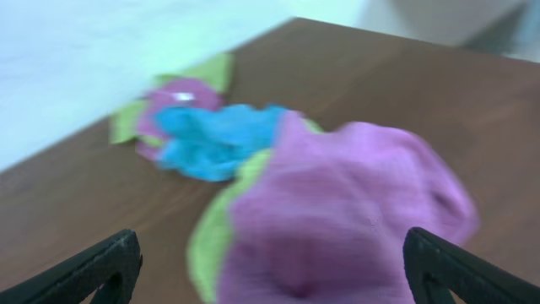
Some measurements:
**Depth to the purple cloth at (302, 265), please.
(A) 12.8 cm
(B) 52.4 cm
(C) 32.8 cm
(D) 20.5 cm**
D

**Across and up/down, how far is the purple cloth at (302, 265) from where the TCP is pointing?
(A) 2.6 cm right; 9.2 cm up
(B) 2.6 cm left; 9.2 cm down
(C) 2.6 cm left; 9.2 cm up
(D) 2.6 cm right; 9.2 cm down**
D

